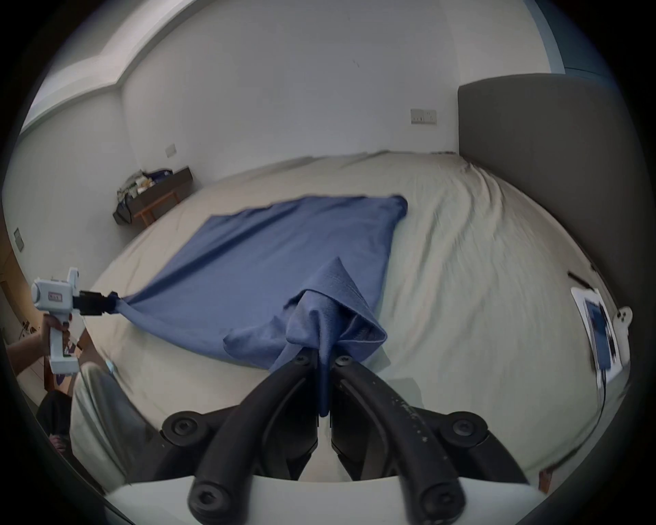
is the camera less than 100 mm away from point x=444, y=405 no
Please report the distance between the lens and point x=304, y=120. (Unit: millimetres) roughly 1076 mm
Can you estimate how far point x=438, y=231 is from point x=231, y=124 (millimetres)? roughly 1596 mm
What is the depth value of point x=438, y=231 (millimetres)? roughly 360 mm
